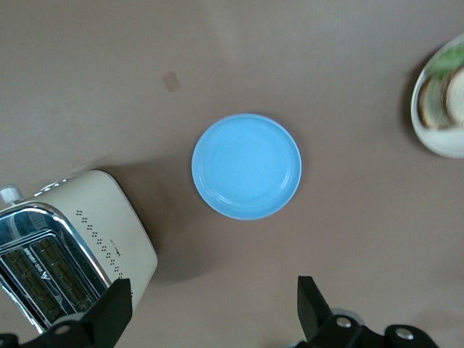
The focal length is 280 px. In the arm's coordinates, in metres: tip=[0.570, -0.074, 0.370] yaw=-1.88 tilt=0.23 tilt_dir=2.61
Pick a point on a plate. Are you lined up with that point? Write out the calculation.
Plate: at (247, 159)
Spot straight below the gripper: (238, 148)
Offset right in the image ≈ 0.016 m
Offset up in the image ≈ -0.020 m
Image right, in the arm's axes = (cos(yaw), sin(yaw)) = (cos(-1.88), sin(-1.88)) = (-0.304, -0.953)
Image up, in the arm's axes = (-sin(yaw), cos(yaw)) = (0.953, -0.304)
Move = offset right × image right + offset up × image up = 0.016 × (-0.304, -0.953) + (-0.020) × (0.953, -0.304) = (-0.024, -0.009) m
New position = tip + move = (0.570, -0.074) + (-0.024, -0.009) = (0.546, -0.083) m
Distance to move = √((-0.024)² + (-0.009)²) = 0.026 m
Lined up (within 0.02 m)? 0.026 ≥ 0.02, so no
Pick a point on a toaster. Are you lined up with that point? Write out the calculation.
Toaster: at (75, 238)
Spot straight below the gripper: (238, 148)
Offset right in the image ≈ -0.223 m
Offset up in the image ≈ -0.089 m
Image right, in the arm's axes = (cos(yaw), sin(yaw)) = (cos(-1.88), sin(-1.88)) = (-0.304, -0.953)
Image up, in the arm's axes = (-sin(yaw), cos(yaw)) = (0.953, -0.304)
Move = offset right × image right + offset up × image up = -0.223 × (-0.304, -0.953) + (-0.089) × (0.953, -0.304) = (-0.017, 0.240) m
New position = tip + move = (0.570, -0.074) + (-0.017, 0.240) = (0.553, 0.166) m
Distance to move = √((-0.017)² + 0.240²) = 0.241 m
Lined up (within 0.02 m)? 0.241 ≥ 0.02, so no
